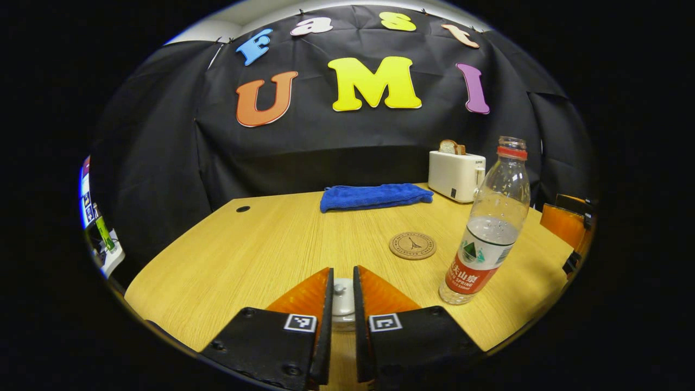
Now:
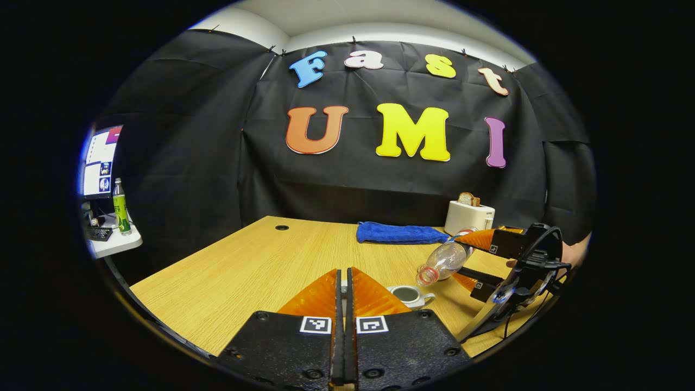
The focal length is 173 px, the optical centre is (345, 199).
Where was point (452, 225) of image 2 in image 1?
[436, 179]
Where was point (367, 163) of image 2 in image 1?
[325, 122]
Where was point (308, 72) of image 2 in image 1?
[254, 50]
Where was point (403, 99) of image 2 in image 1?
[357, 53]
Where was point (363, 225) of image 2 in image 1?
[329, 191]
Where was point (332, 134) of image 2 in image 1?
[282, 100]
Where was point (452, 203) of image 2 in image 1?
[432, 153]
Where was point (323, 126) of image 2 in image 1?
[272, 95]
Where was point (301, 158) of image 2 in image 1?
[254, 131]
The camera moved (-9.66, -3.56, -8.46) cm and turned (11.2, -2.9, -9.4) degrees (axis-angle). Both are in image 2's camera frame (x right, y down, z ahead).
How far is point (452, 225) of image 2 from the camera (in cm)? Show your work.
Same point in image 1: (436, 179)
Lens distortion: too large to triangulate
Depth: about 60.5 cm
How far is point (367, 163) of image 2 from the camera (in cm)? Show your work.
Same point in image 1: (325, 122)
Lens distortion: too large to triangulate
Depth: about 72.0 cm
